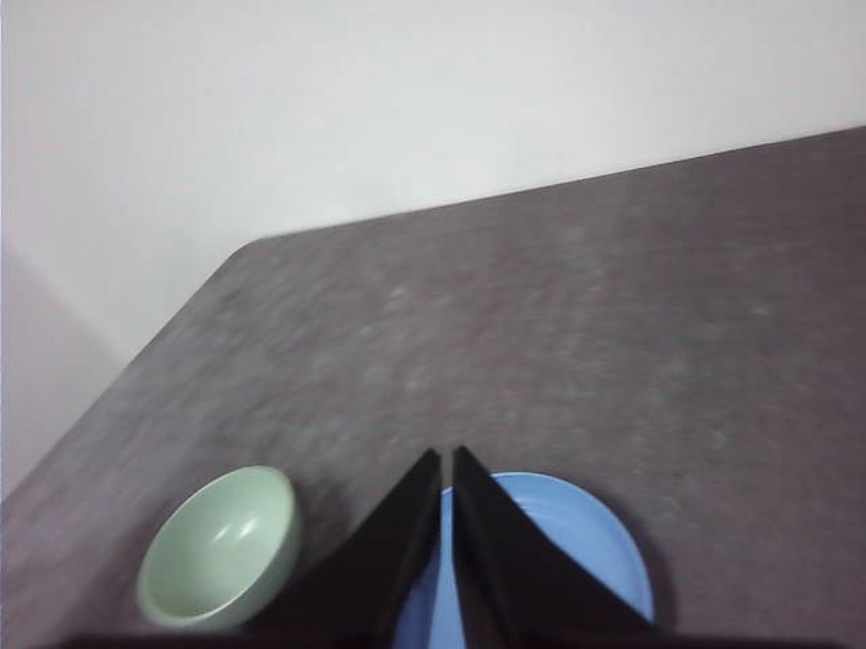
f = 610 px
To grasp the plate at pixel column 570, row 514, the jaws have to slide right.
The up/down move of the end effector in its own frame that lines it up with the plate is 0.209 meters down.
